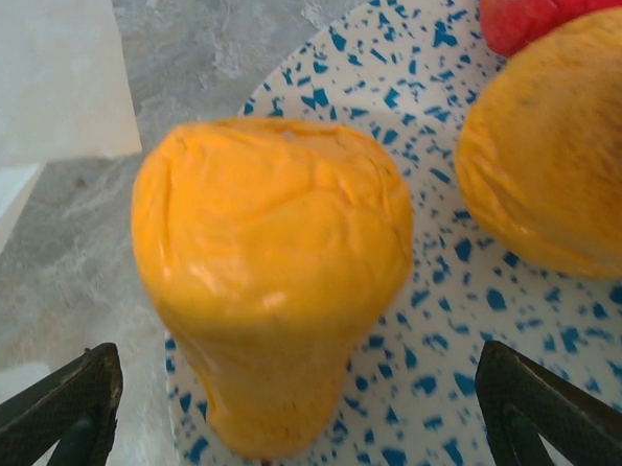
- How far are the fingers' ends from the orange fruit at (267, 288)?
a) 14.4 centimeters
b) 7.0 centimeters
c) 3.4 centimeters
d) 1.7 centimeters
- c
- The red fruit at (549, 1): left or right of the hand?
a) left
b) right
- b
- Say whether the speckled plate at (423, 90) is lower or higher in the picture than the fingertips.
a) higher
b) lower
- a
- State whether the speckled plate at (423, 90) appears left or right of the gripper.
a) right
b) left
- a
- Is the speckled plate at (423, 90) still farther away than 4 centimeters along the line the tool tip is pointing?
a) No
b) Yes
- b
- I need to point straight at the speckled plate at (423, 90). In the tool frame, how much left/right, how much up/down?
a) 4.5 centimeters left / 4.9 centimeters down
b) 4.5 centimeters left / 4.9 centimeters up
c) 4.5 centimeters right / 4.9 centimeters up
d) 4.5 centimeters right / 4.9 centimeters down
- c
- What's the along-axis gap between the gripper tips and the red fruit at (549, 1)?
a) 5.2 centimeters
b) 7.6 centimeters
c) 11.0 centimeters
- a
